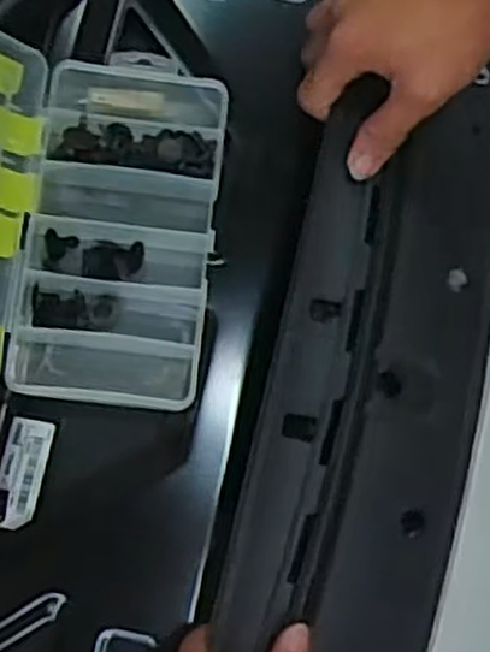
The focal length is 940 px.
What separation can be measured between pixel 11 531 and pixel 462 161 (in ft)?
1.103

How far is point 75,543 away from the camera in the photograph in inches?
20.44

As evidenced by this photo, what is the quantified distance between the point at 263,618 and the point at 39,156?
0.931 feet

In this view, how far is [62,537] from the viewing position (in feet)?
1.702

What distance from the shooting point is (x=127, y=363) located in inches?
21.02

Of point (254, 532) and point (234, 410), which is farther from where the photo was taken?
point (234, 410)

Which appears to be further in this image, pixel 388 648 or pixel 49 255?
pixel 49 255

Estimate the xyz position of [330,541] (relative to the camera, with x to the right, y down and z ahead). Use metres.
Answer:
(0.045, 0.115, 0.498)

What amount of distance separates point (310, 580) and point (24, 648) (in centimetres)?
15.7

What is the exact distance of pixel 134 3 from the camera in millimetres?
591

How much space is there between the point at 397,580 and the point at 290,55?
13.48 inches

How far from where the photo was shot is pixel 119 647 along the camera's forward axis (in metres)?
0.495

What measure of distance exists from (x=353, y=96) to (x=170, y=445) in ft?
0.739

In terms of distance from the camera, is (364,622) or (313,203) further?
(313,203)

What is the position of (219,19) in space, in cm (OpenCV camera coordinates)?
(-1.7, -19.9, 61.0)

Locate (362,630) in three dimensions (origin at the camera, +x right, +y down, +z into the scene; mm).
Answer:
(61, 158, 488)

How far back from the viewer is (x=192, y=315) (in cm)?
54.6

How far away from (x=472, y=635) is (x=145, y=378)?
0.746 ft

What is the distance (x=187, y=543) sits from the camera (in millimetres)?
533

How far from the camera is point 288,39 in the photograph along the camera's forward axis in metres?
0.618

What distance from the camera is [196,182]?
538 millimetres
